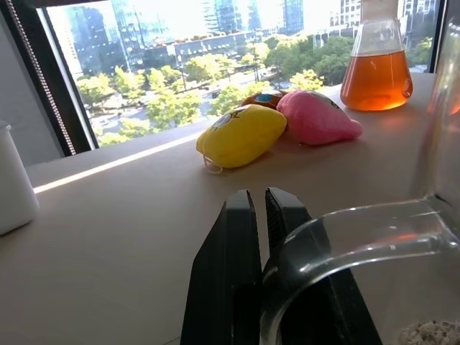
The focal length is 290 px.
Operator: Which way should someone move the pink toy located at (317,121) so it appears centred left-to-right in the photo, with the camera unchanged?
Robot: left
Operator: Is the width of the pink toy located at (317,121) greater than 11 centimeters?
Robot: no
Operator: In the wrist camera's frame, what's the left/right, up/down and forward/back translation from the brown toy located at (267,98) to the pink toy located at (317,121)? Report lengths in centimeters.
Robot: 4.4 centimeters to the right; 3.8 centimeters down; 5.4 centimeters back
